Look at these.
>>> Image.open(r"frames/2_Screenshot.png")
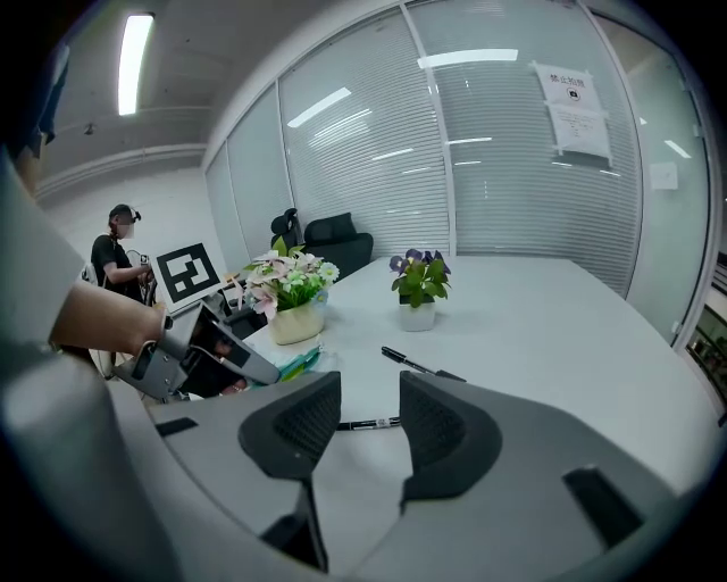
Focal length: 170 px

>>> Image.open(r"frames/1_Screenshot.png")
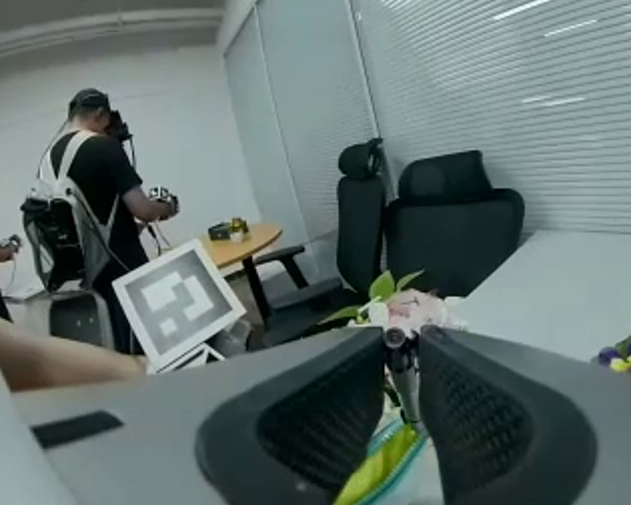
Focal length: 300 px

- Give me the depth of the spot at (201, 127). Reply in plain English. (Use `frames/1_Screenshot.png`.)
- The camera is 288.3 cm from the spot at (201, 127).
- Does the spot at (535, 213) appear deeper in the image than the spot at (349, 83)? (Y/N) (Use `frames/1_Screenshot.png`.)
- N
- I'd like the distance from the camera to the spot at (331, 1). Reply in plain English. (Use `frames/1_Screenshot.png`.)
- Close to 118.2 cm.
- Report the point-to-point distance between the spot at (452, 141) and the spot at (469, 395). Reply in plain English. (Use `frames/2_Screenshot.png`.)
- Around 99.1 cm, point to point.
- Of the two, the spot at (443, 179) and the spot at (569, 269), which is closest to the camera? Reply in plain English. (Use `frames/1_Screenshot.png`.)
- The spot at (569, 269) is the nearer one.
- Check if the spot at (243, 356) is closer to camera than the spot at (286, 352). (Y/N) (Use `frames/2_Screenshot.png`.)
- Y
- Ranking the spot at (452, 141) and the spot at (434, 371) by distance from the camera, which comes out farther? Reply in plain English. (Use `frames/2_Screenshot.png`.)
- The spot at (452, 141) lies farther out.
